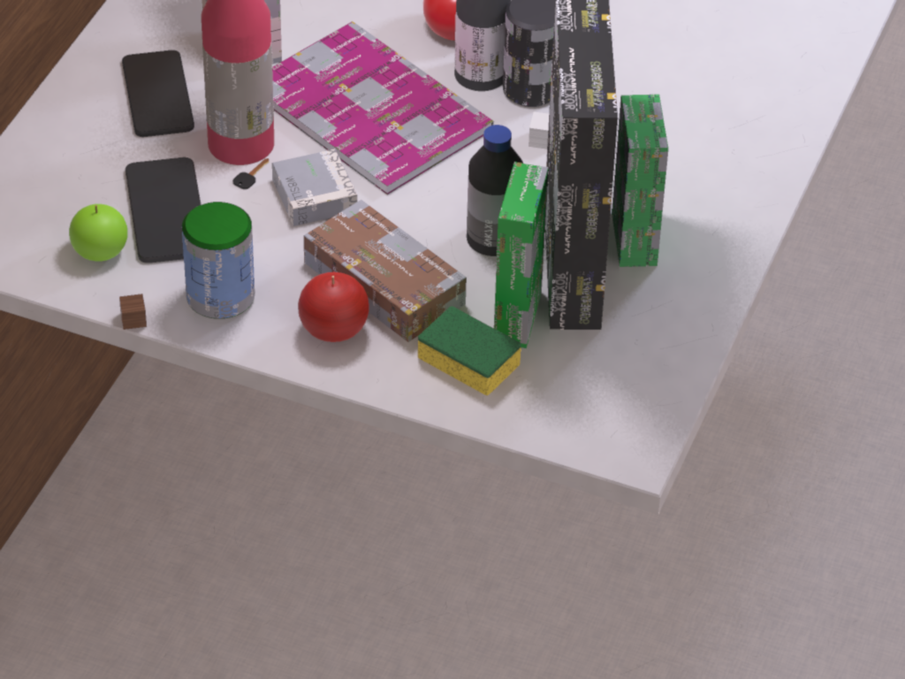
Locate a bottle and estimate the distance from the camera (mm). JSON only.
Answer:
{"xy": [489, 187], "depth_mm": 3132}

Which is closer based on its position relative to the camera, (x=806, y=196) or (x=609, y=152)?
(x=609, y=152)

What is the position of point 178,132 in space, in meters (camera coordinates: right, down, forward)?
(-0.313, -0.237, 3.333)

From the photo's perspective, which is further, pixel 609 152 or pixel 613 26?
pixel 613 26

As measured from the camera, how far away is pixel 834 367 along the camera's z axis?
13.822ft

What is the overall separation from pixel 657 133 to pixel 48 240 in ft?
2.23

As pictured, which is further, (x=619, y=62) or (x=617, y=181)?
(x=619, y=62)

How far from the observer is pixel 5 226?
10.568 feet

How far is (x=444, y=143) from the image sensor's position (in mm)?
3311

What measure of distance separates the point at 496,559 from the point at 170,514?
1.481ft

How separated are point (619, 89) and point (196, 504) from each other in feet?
3.16

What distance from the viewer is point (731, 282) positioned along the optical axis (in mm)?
3181

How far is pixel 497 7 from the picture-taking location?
332.1cm

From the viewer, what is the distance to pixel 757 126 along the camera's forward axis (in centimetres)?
336.3

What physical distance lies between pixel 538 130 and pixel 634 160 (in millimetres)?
252

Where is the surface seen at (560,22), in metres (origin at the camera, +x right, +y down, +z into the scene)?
(0.112, -0.328, 3.016)

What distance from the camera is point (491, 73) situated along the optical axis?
338.1 cm

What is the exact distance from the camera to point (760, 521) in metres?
4.00

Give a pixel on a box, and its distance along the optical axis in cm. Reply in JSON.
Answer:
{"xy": [580, 163], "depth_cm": 295.4}
